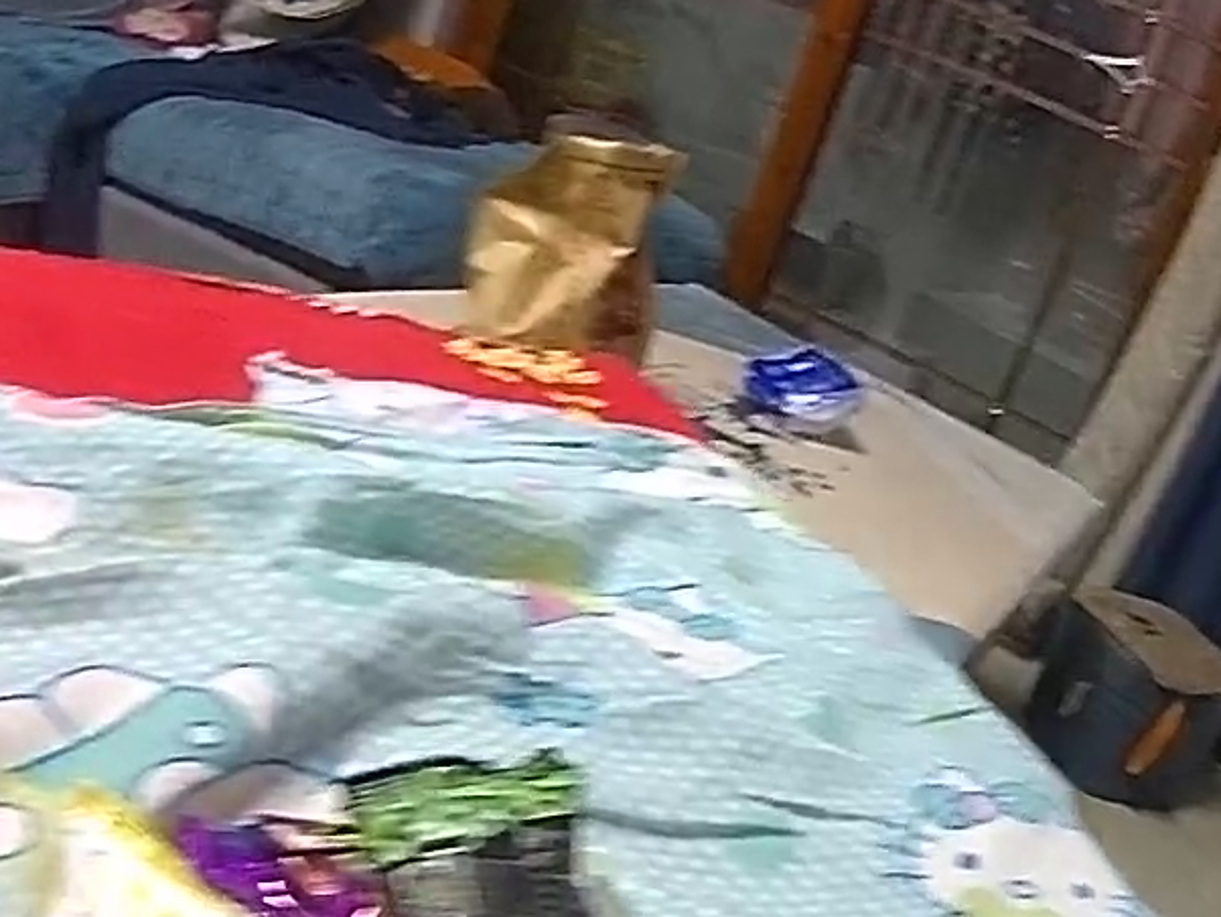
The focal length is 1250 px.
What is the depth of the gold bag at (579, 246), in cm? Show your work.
Actual size ~ 16.2 cm
Opposite edges: (468, 225), (647, 260)
Apparent size = sqrt((647 - 468)**2 + (260 - 225)**2) = 182 px
Distance = focal length * actual size / apparent size = 1250 * 16.2 / 182 = 111.3 cm
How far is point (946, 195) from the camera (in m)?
2.29
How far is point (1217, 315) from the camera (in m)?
1.72
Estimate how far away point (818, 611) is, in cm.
45.4
